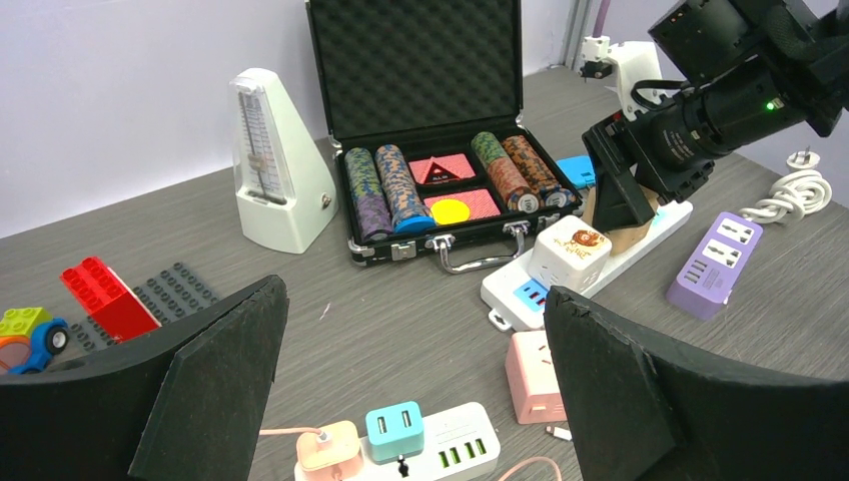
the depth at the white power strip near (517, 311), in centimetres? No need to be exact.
43
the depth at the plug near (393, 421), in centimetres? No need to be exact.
31
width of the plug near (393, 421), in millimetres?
40
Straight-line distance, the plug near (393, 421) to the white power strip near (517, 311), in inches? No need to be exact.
7
